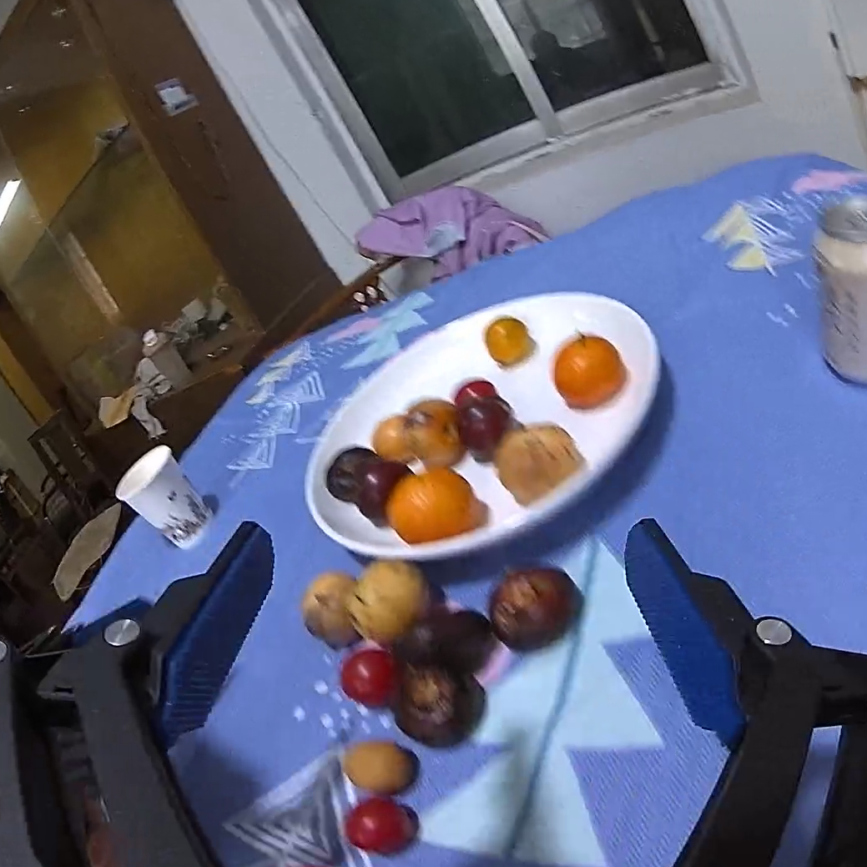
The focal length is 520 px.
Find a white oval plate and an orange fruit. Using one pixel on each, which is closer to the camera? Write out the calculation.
White oval plate: pixel (450, 357), depth ≈ 45.0 cm
Orange fruit: pixel (589, 372), depth ≈ 30.8 cm
Compare the depths: 30.8 < 45.0
Answer: orange fruit
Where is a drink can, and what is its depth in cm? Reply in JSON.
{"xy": [863, 240], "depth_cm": 18.4}
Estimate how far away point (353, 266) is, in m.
1.62
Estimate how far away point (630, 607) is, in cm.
20.9
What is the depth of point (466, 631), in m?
0.21
